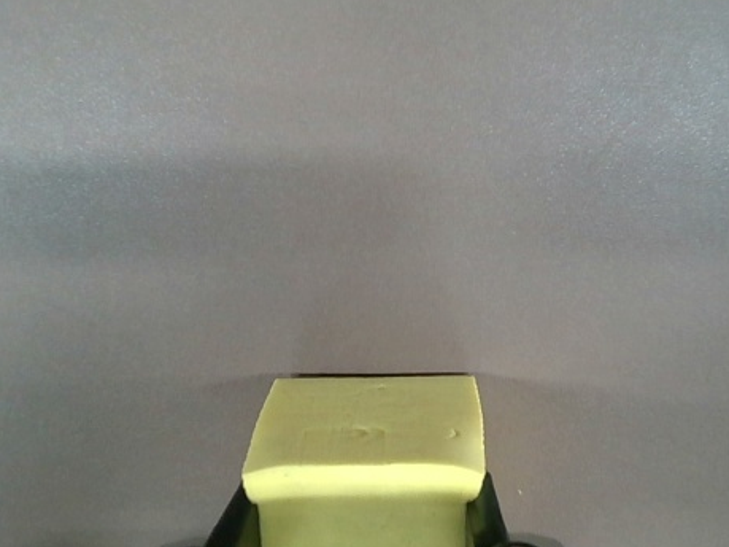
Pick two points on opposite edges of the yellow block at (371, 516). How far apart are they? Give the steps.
Physical size ≈ 4.5 cm
Edges: (261, 516), (464, 516)
Size in pixels = 464 - 261 = 203 px
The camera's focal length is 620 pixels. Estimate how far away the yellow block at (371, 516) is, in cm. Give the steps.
Depth = focal length * physical size / size in pixels = 620 * 4.5 / 203 = 13.7 cm
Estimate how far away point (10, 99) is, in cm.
18.6
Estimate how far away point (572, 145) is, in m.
0.183
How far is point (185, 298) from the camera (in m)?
0.196
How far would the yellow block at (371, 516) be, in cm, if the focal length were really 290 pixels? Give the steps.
Depth = focal length * physical size / size in pixels = 290 * 4.5 / 203 = 6.4 cm
